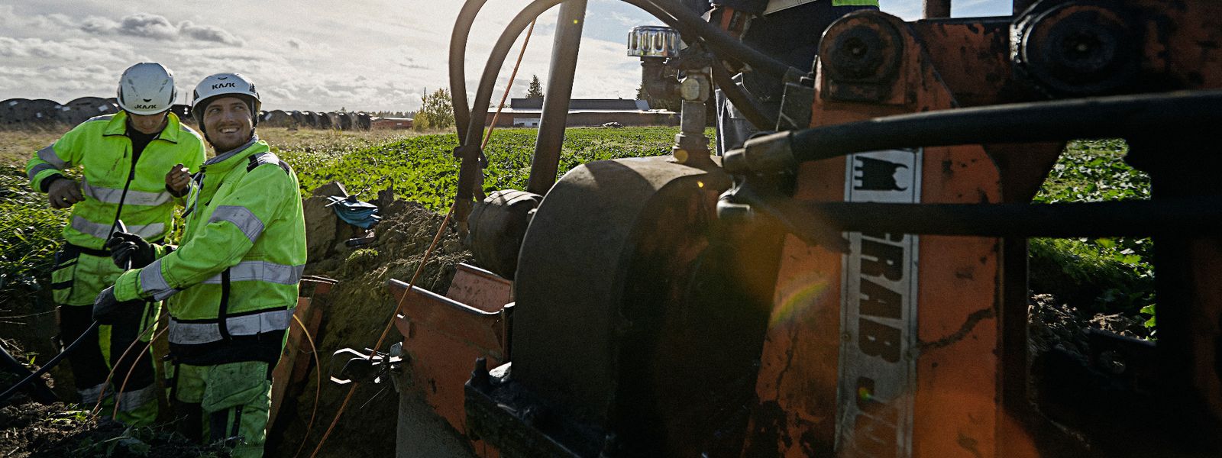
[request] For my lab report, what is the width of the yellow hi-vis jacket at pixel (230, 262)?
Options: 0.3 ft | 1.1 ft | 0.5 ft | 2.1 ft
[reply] 2.1 ft
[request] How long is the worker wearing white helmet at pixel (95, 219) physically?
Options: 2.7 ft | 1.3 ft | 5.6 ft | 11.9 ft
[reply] 5.6 ft
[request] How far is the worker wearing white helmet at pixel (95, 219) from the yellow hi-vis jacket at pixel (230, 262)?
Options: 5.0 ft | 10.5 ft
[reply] 5.0 ft
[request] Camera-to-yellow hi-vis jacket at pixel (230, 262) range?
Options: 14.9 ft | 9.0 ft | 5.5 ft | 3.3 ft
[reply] 9.0 ft
